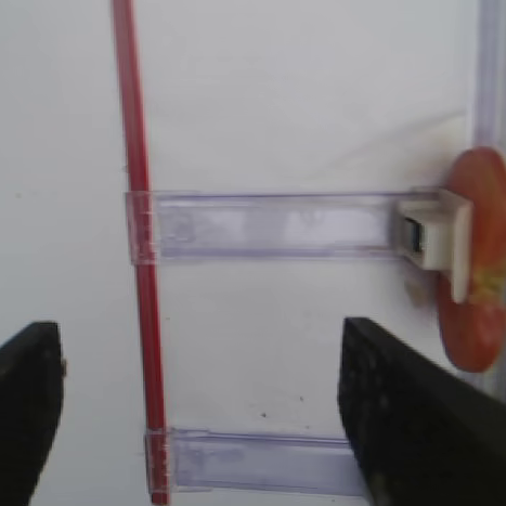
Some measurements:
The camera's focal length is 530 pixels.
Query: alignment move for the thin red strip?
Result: left 3.4cm and up 6.9cm
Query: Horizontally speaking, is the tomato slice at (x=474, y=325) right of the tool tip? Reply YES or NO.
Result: YES
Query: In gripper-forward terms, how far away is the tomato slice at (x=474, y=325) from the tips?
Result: 8.5cm
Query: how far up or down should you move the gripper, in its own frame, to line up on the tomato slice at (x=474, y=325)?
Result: down 4.3cm
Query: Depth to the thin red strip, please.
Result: 25.5cm
